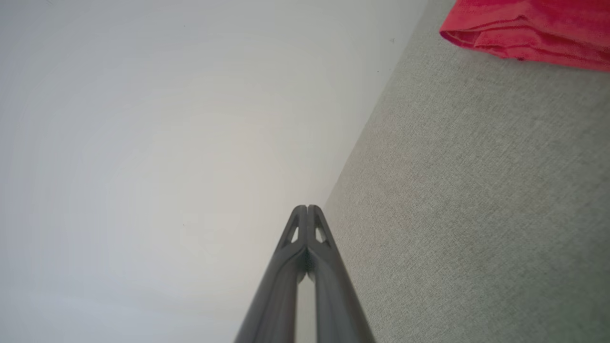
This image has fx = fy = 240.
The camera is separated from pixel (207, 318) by 1.035m.
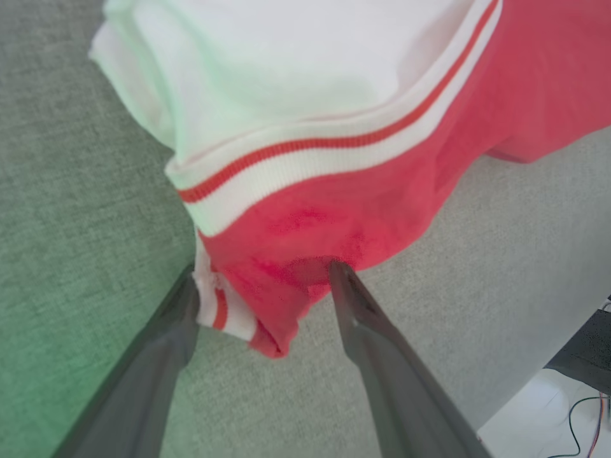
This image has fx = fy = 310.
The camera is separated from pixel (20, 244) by 0.078m.
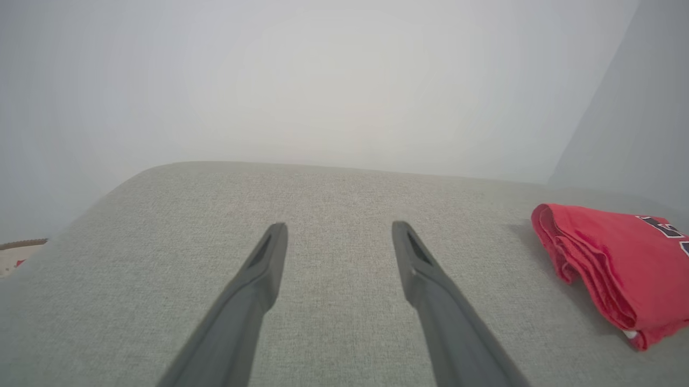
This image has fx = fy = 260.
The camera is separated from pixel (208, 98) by 0.600m.
